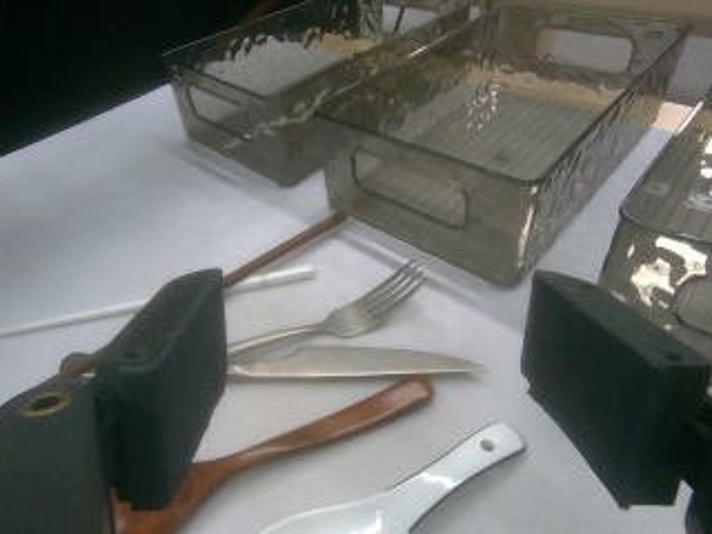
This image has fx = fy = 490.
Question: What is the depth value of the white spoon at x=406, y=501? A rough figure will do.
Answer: About 19 cm

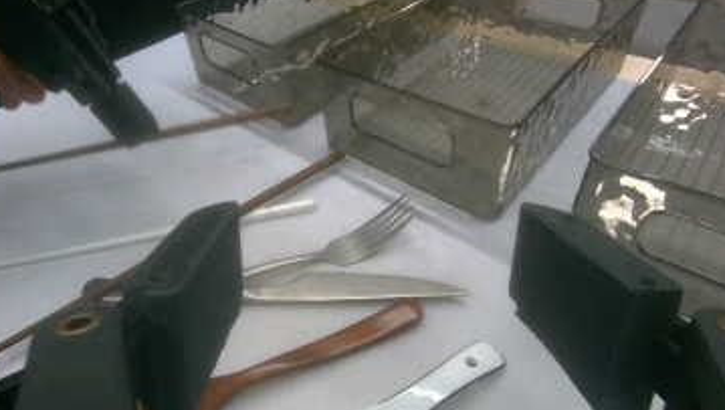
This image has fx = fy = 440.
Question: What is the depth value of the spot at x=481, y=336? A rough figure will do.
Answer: About 24 cm

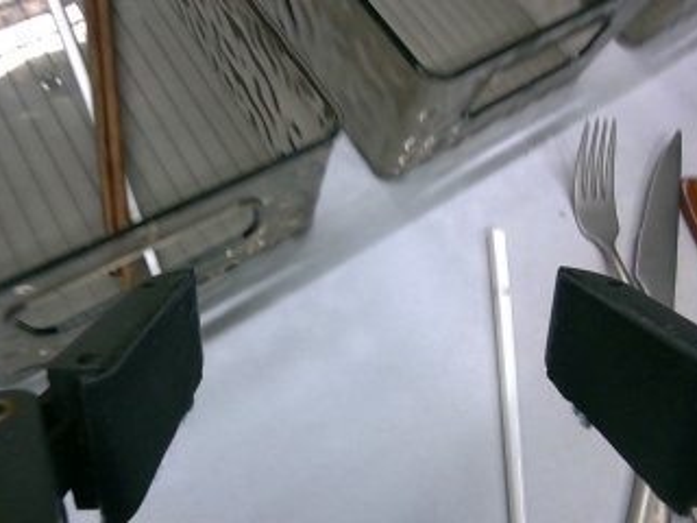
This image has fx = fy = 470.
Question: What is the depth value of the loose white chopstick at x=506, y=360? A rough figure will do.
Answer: About 22 cm

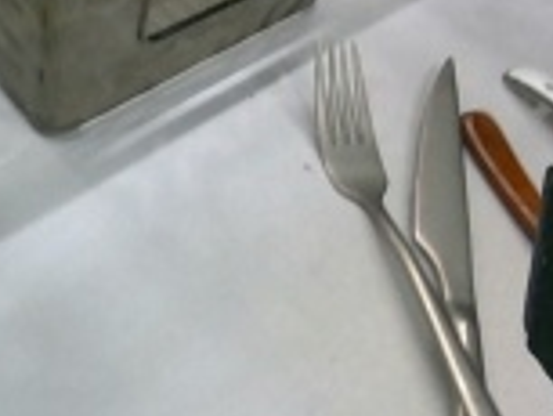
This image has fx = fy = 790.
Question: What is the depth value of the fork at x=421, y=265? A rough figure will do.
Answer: About 28 cm

